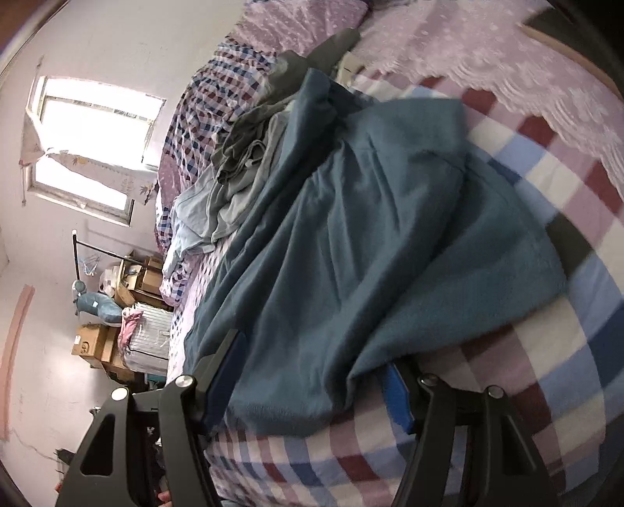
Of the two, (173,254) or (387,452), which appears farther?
(173,254)

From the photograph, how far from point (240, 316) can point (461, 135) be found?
21.1 cm

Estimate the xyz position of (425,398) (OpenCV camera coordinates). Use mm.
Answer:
(42, 46, 70)

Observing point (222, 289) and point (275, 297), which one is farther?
point (222, 289)

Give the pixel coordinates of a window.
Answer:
(93, 144)

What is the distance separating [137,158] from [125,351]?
1210mm

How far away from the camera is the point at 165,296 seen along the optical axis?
0.926m

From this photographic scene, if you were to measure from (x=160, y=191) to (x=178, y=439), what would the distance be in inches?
43.22

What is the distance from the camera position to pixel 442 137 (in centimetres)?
9.8

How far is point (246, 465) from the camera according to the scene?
190 millimetres

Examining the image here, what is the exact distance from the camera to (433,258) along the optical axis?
0.095 meters

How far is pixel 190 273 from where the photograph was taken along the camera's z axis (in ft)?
2.598

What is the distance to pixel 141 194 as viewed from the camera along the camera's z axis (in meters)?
1.086

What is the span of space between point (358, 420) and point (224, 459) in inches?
10.29

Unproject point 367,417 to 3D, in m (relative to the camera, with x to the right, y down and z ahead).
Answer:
(0.032, 0.079, 0.109)

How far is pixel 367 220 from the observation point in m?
0.135

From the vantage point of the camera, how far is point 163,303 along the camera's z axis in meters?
1.486

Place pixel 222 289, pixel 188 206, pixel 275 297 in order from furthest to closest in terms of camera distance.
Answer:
pixel 188 206, pixel 222 289, pixel 275 297
